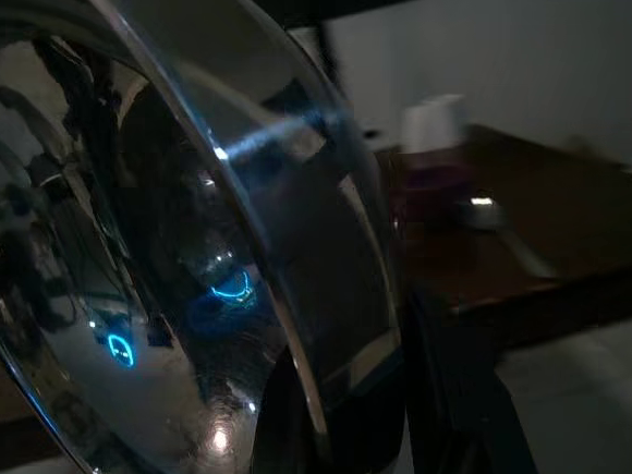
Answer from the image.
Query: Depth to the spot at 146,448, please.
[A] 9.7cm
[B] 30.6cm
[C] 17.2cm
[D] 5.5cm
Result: C
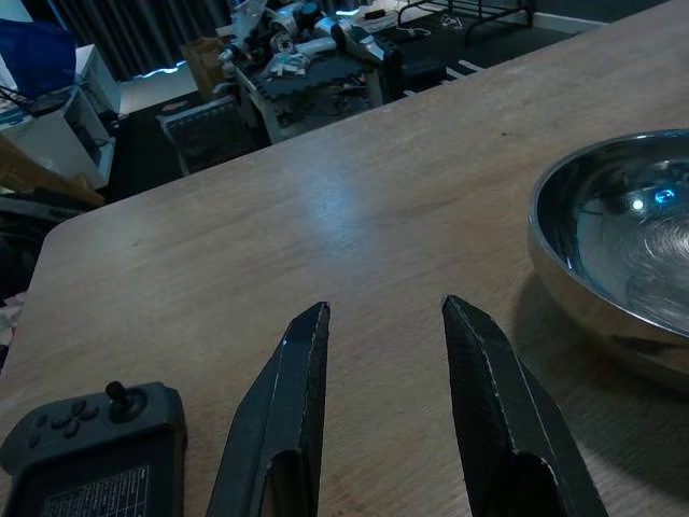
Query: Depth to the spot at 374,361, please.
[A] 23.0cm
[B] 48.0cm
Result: A
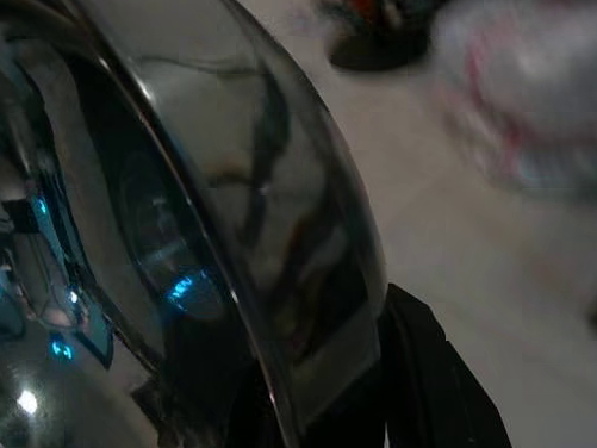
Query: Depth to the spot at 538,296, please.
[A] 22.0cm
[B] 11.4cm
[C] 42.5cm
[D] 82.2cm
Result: D
